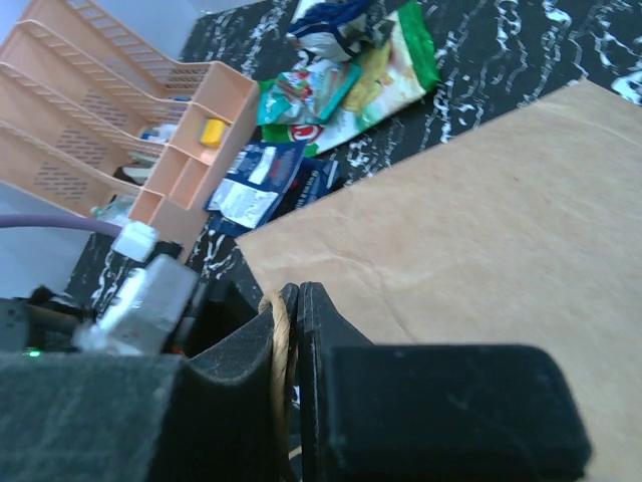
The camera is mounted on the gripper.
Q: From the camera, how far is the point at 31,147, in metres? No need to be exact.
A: 0.68
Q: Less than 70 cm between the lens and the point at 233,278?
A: Yes.
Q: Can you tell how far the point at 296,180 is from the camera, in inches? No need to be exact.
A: 21
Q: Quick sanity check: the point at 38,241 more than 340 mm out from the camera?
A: Yes.
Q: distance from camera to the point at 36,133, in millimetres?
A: 681
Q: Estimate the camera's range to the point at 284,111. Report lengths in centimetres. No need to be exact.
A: 58
